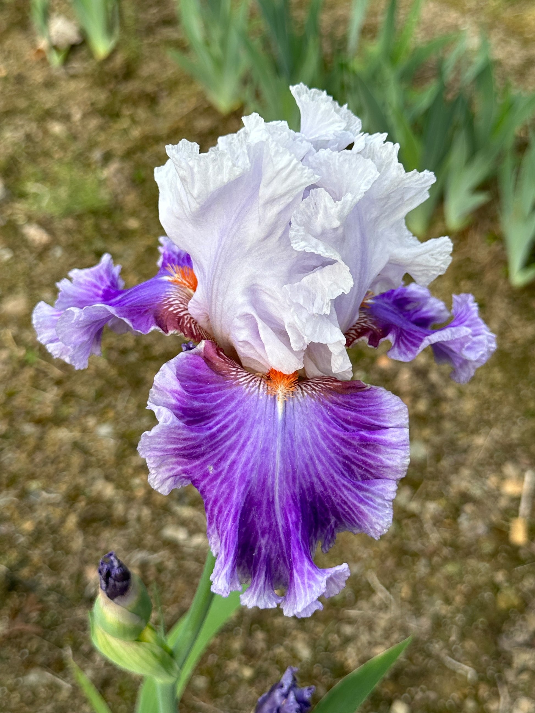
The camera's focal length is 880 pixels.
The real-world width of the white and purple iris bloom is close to 13 cm.
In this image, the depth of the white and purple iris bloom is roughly 26 cm.
